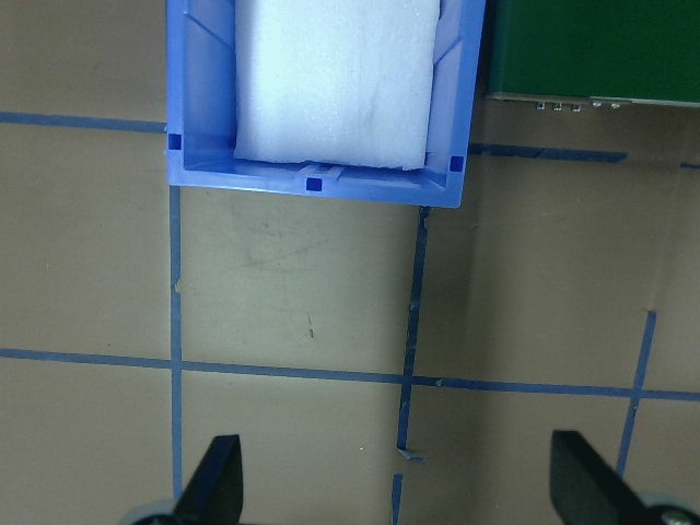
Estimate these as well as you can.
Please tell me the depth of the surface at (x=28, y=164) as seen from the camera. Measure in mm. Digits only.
468
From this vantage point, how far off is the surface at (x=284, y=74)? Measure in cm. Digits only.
42.7
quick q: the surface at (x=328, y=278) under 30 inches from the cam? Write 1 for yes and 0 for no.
1
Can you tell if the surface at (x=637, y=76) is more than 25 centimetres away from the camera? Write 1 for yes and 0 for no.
1
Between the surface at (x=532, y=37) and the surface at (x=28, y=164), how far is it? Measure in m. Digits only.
0.453
